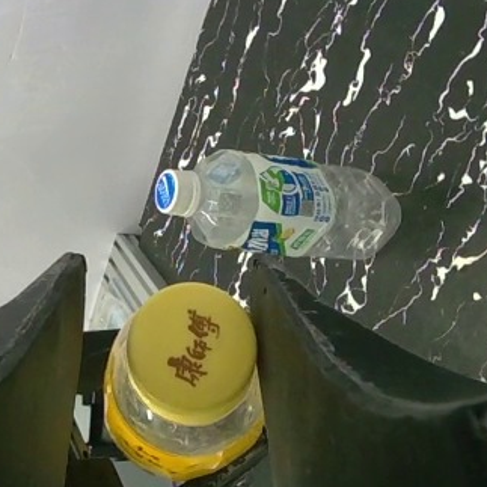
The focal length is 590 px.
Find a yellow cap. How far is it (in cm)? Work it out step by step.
Location: (190, 350)
Opposite edges: (191, 284), (191, 425)
Span in the image = 425 - 284 = 141 px
Real span ~ 3.3 cm
Depth = focal length * real span / span in the image = 590 * 3.3 / 141 = 13.8 cm
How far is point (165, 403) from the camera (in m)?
0.134
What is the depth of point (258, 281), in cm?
13.0
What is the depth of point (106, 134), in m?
0.816
